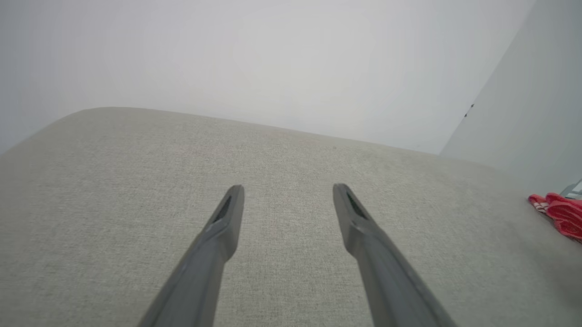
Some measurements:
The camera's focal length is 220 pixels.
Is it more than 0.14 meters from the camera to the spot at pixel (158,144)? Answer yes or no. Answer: Yes.
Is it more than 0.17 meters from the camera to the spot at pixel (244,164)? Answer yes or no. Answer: Yes.
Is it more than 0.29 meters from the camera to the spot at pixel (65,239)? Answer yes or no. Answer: No.
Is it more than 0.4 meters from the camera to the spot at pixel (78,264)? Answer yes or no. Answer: No.
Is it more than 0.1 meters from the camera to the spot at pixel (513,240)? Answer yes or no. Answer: Yes.
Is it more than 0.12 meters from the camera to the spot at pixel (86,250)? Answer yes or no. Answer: Yes.
